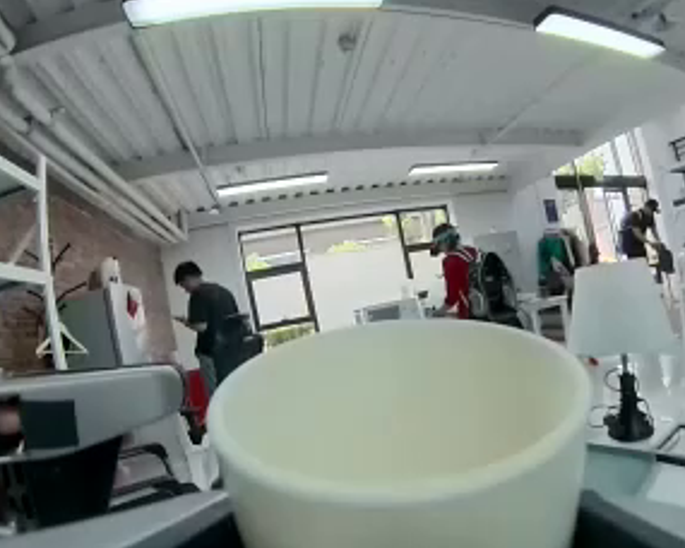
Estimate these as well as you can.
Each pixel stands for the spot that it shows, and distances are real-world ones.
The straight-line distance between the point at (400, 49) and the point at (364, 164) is 1.99 metres.
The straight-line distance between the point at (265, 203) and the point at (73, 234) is 2.59 metres.
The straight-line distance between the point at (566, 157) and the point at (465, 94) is 2.23 metres.
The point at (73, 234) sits 2.86 metres from the camera.
